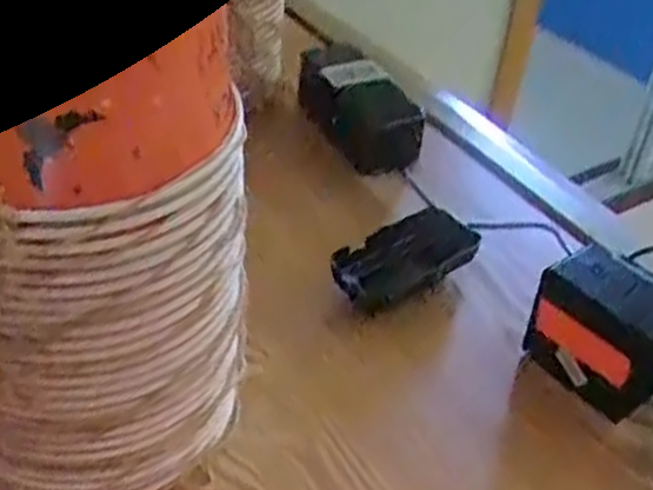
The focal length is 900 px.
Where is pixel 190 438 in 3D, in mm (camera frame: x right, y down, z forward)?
(-72, 102, 477)

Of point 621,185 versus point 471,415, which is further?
point 621,185

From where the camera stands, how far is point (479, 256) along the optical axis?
0.672 metres

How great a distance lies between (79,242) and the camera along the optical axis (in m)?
0.361

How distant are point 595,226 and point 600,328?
26.6cm

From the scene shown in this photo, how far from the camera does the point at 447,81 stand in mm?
1671

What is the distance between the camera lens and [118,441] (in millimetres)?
438

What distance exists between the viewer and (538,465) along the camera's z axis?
0.523m

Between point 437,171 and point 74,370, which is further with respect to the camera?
point 437,171

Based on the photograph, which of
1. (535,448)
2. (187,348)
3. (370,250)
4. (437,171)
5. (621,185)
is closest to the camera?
(187,348)

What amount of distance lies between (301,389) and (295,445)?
4.0 cm

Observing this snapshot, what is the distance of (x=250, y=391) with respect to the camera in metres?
0.539

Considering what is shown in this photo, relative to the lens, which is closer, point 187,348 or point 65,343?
point 65,343

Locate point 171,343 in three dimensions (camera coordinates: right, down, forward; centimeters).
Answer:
(-7.3, 4.6, 42.3)

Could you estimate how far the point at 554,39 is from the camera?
8.476 ft

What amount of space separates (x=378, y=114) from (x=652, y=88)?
179.6 centimetres

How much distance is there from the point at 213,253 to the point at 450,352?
0.226 meters

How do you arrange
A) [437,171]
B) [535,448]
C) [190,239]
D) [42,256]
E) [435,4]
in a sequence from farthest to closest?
[435,4] > [437,171] > [535,448] > [190,239] > [42,256]

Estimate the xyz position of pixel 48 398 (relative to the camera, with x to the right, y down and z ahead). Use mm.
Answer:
(-126, 70, 408)

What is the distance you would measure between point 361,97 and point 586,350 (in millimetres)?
306

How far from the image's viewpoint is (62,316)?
379mm

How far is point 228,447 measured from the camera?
51.1 cm

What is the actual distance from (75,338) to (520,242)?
368mm
